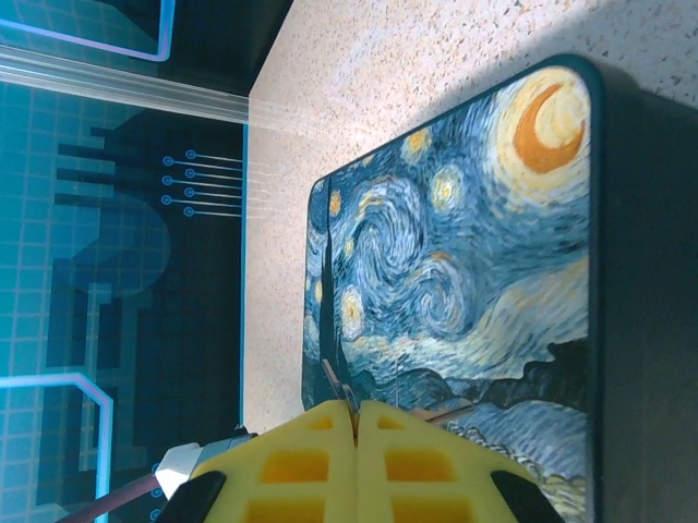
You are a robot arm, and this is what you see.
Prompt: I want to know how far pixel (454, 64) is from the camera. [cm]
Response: 24.9 centimetres.

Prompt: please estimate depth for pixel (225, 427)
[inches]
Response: 30.2 inches.

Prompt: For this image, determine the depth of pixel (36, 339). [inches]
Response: 26.1 inches.

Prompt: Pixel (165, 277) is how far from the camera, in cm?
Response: 75.6 centimetres.

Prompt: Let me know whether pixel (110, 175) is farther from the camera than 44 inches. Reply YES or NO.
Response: NO.

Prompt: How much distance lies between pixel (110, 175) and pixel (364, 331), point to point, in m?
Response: 0.727 metres.

